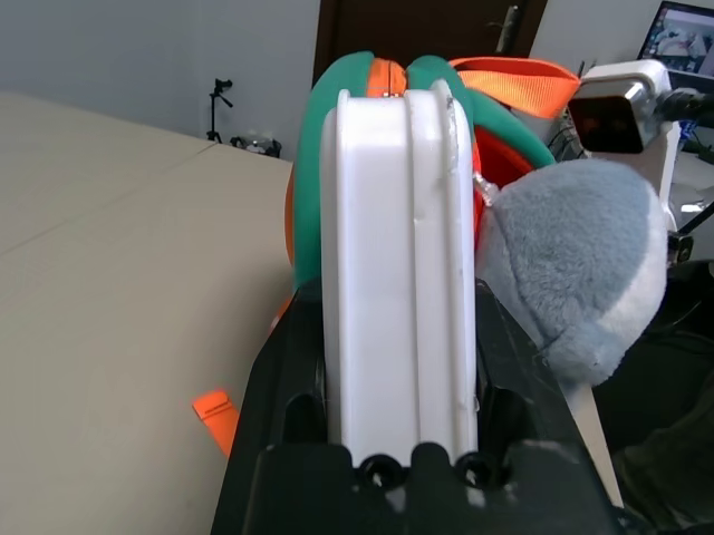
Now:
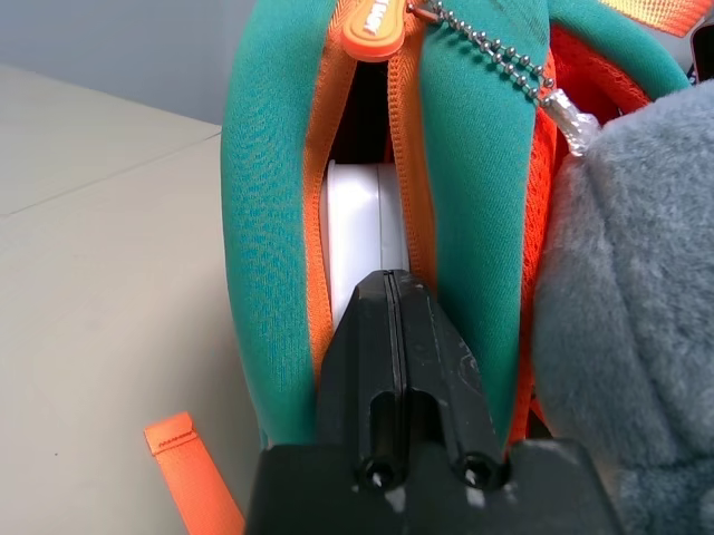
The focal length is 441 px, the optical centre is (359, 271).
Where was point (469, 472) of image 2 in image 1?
on the gripper
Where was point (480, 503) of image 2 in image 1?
on the gripper
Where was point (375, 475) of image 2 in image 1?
on the gripper
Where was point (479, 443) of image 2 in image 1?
on the gripper
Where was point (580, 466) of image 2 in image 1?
on the gripper
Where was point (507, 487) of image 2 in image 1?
on the gripper
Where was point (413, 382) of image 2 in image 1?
on the gripper
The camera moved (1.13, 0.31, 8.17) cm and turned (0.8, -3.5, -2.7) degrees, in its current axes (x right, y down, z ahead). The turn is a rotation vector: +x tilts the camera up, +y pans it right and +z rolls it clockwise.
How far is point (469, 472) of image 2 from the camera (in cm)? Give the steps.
Match in image 1: it moves with the camera, so can't triangulate
Estimated depth: about 6.3 cm
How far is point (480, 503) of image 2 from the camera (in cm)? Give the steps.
Match in image 1: it moves with the camera, so can't triangulate
Estimated depth: about 5.6 cm
